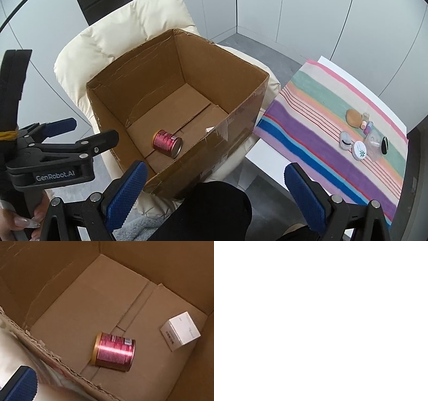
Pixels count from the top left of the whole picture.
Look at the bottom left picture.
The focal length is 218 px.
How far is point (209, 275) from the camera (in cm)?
36.0
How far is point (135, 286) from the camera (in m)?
0.458
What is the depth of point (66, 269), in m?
0.418
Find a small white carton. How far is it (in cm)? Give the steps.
Location: (180, 331)
Endpoints: (172, 317), (186, 343)
Size in the image = √((186 − 172)² + (343 − 317)²) = 30 px
Real size ≈ 5.2 cm
Depth = focal length × real size / size in the image = 218 × 5.2 / 30 = 37.8 cm
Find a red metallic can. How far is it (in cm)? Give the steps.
Location: (115, 352)
Endpoints: (93, 348), (133, 357)
Size in the image = √((133 − 93)² + (357 − 348)²) = 41 px
Real size ≈ 6.5 cm
Depth = focal length × real size / size in the image = 218 × 6.5 / 41 = 34.6 cm
